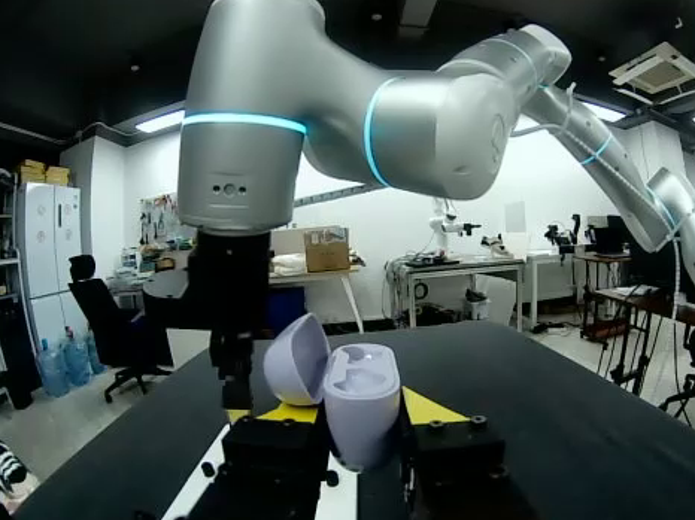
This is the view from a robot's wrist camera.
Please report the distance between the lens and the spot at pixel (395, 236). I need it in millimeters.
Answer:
3082mm
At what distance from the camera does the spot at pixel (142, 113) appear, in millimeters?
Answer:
2683mm
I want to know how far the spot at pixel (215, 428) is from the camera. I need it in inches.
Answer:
12.9in
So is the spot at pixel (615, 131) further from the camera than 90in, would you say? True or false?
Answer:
True
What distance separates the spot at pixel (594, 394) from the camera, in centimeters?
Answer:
28.5cm
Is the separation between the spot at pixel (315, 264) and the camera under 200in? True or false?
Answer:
True
